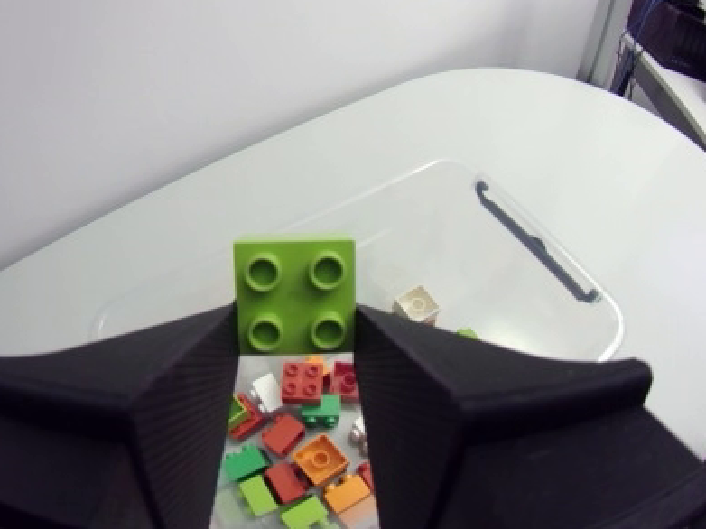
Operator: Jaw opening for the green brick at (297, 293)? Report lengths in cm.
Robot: Roughly 3.1 centimeters
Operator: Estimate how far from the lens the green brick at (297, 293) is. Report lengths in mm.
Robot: Roughly 104 millimeters
